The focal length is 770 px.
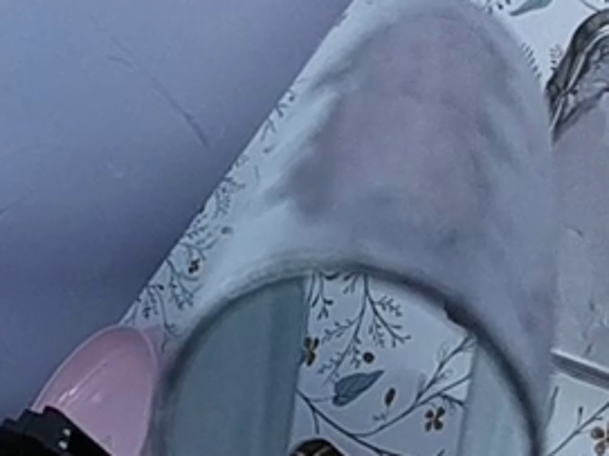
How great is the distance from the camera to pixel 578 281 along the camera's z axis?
31.3 centimetres

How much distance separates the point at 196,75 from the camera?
665 mm

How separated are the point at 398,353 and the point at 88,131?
37.8 centimetres

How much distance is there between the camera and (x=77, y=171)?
638 millimetres

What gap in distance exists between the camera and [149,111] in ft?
2.146

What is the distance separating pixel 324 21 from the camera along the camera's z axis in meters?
0.707

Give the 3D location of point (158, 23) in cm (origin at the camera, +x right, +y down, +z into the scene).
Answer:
(-12.3, -17.7, 63.8)

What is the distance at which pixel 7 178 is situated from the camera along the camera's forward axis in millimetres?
612

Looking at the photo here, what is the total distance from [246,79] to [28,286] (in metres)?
0.270

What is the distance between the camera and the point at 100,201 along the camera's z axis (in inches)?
25.74

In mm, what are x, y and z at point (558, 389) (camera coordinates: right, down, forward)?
(103, 64, 294)

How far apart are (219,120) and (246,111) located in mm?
27

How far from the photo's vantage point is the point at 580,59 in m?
0.382

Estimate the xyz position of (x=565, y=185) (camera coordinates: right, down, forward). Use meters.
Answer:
(0.122, -0.020, 0.346)

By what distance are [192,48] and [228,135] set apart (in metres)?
0.087

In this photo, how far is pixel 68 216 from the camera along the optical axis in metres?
0.644
